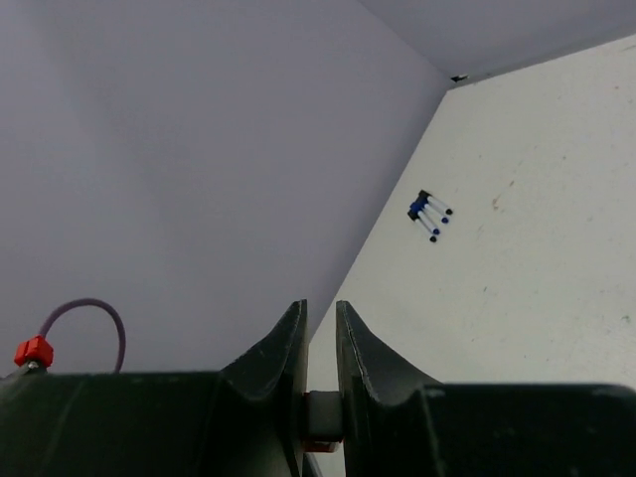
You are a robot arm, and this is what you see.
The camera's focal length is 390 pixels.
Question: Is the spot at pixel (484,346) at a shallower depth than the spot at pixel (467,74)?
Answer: yes

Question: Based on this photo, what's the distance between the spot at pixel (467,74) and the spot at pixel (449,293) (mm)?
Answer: 484

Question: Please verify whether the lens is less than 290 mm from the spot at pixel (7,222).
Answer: no

